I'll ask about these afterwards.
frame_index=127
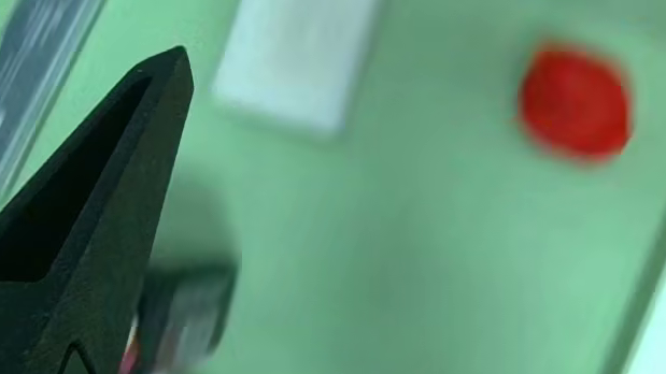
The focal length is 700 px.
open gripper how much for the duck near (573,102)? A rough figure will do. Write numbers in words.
Five centimetres.
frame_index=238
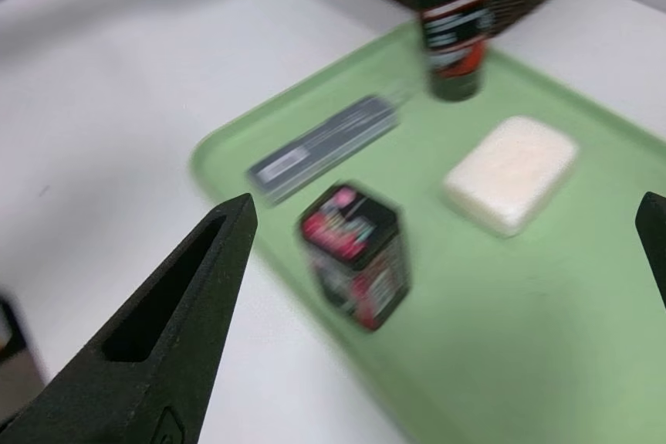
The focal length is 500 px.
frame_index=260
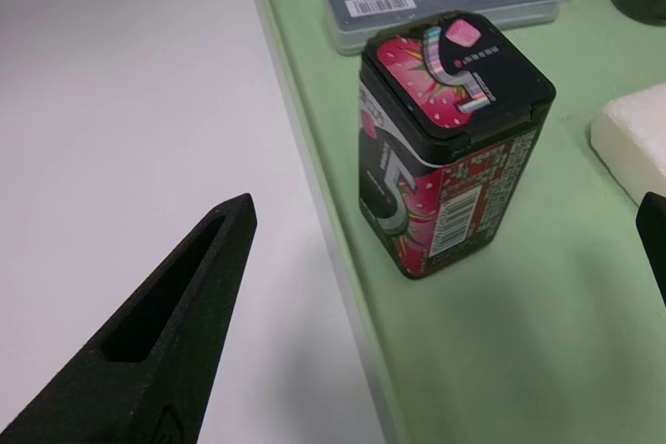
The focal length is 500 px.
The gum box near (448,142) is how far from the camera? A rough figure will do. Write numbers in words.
Twelve centimetres.
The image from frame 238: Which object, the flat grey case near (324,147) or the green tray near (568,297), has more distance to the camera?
The flat grey case.
